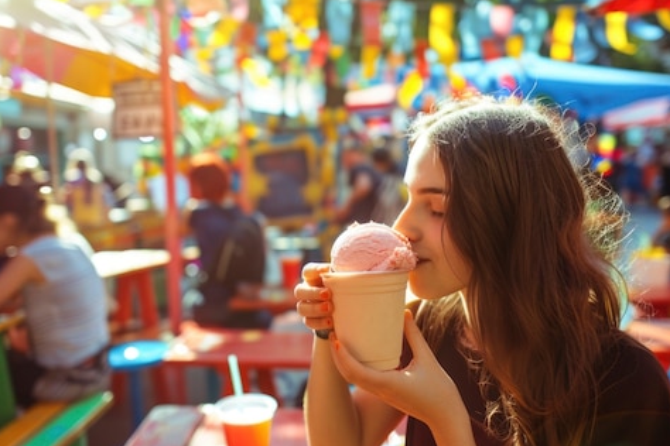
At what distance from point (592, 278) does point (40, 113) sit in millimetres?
18549

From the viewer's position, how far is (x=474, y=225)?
1241 millimetres

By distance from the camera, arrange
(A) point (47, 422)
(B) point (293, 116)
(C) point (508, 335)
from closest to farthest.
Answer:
(C) point (508, 335)
(A) point (47, 422)
(B) point (293, 116)

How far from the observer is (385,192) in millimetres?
6805

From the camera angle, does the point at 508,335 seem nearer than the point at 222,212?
Yes

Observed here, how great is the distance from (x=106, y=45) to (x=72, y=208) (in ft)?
12.5

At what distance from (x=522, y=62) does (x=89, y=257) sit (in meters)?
6.58

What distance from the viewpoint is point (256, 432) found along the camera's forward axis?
5.65 feet

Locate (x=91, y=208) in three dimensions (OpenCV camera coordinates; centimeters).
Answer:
(-288, -18, 762)

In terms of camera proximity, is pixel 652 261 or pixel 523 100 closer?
pixel 523 100

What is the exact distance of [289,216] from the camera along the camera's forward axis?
11267 millimetres

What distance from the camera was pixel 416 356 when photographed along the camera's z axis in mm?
1262

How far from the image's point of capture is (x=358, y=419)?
1.59m

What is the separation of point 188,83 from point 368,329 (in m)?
4.84

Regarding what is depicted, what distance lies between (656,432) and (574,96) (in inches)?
313

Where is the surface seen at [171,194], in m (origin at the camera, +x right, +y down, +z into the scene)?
(-1.07, -0.19, 4.21)

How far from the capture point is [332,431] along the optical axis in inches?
58.7

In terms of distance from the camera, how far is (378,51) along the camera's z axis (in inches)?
296

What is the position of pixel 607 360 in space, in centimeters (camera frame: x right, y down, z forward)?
(52, 26, 123)

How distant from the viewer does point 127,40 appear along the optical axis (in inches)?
203

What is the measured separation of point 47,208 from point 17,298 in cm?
94

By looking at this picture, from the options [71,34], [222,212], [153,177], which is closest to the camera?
[71,34]

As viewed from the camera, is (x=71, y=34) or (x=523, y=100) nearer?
(x=523, y=100)
